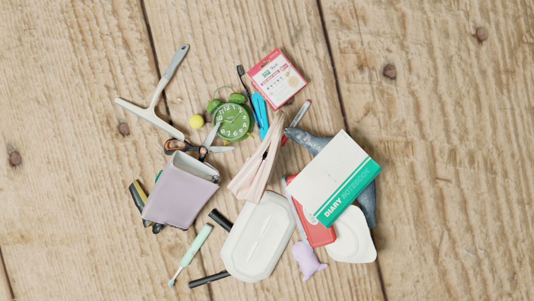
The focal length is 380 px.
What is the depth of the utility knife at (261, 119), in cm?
106.8
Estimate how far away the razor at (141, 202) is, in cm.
110.2
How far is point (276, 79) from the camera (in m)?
1.009
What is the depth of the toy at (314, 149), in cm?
101.9
